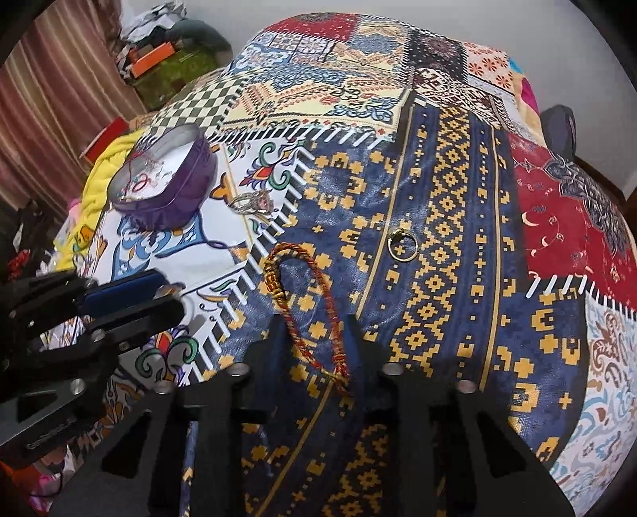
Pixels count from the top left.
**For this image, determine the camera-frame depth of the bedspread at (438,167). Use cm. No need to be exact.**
14 cm

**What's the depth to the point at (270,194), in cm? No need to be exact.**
17 cm

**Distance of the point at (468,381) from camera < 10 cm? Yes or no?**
yes

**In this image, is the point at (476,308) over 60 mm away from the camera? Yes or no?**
yes

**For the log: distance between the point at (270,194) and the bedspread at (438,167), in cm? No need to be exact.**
12 cm

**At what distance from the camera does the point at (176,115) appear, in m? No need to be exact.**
0.23 m

